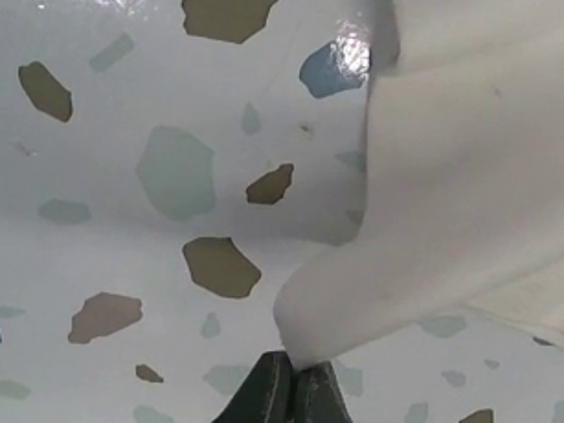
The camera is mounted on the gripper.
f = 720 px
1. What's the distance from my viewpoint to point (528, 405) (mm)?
Around 209 millimeters.
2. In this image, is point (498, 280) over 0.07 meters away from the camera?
Yes
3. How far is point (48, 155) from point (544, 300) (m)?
About 0.129 meters apart.
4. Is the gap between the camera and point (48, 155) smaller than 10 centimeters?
No
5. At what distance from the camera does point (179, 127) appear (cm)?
Maybe 16.1 centimeters.
